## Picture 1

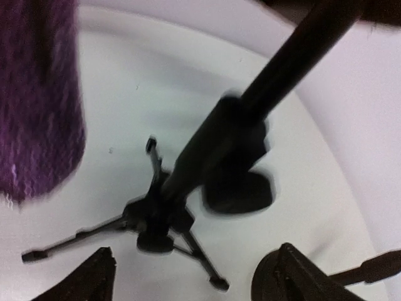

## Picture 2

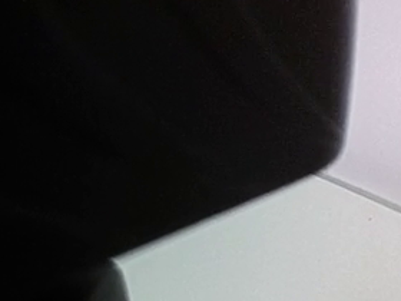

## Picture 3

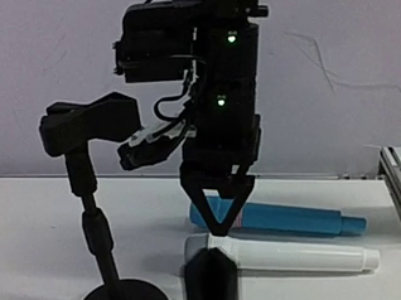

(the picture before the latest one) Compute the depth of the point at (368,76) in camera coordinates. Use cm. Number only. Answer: 40.8
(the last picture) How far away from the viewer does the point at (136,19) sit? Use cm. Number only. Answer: 34.9
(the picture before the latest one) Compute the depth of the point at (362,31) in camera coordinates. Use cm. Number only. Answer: 39.3
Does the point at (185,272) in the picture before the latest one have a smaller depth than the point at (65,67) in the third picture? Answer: yes
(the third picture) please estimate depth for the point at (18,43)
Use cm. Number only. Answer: 67.7
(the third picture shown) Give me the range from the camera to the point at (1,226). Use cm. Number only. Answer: 62.2
